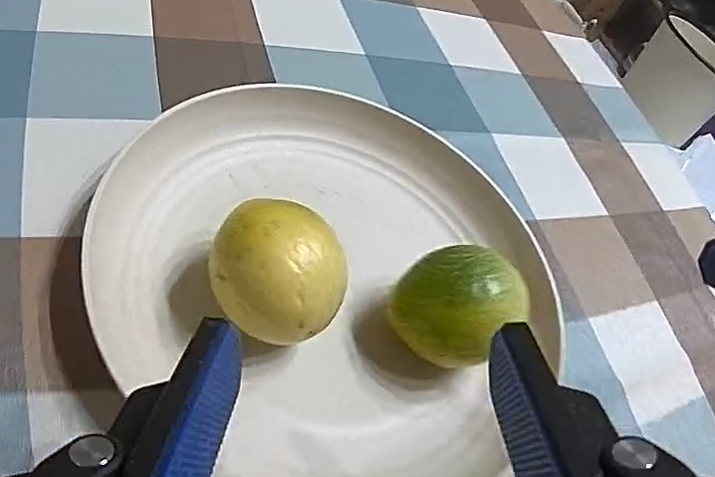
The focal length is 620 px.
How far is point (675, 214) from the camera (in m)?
0.40
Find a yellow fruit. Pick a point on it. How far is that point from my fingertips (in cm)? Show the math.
Where the fingertips would meet: at (364, 335), depth ≈ 13.1 cm
Yellow fruit: at (275, 264), depth ≈ 18.9 cm
Forward = object depth - fingertip depth = 18.9 - 13.1 = 5.8 cm
Right of the fingertips ≈ -2.8 cm
Down from the fingertips ≈ -0.7 cm
Distance = √(forward² + right² + down²) = √(5.8² + (-2.8)² + (-0.7)²) = 6.5 cm
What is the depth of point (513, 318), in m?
0.22
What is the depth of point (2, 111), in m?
0.24
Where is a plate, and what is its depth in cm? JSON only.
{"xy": [347, 430], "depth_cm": 21.1}
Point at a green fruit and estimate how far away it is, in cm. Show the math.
Location: (458, 296)
Edges: (412, 350), (504, 258)
Size in pixels = √((504 - 412)² + (350 - 258)²) = 130 px
True size ≈ 5.0 cm
Depth = focal length × true size / size in pixels = 620 × 5.0 / 130 = 23.8 cm
